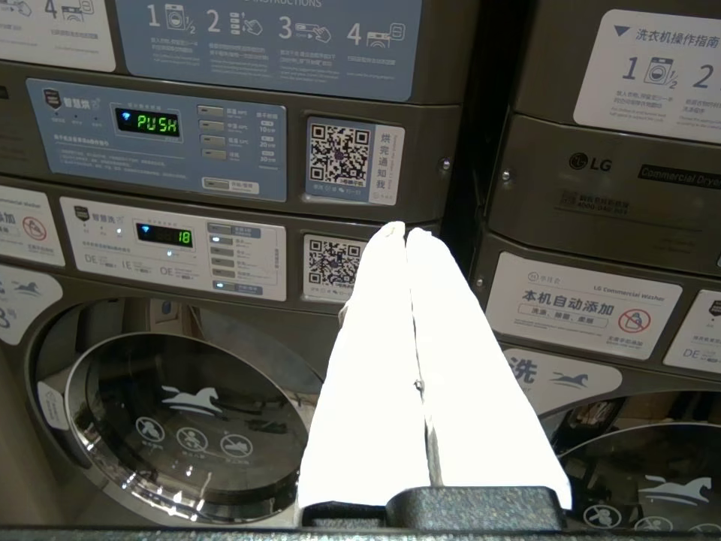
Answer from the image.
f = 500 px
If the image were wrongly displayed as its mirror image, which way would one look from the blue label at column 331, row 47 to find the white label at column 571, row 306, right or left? left
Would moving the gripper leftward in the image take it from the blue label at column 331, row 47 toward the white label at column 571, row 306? no
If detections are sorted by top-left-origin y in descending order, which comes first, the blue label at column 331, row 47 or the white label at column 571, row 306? the white label
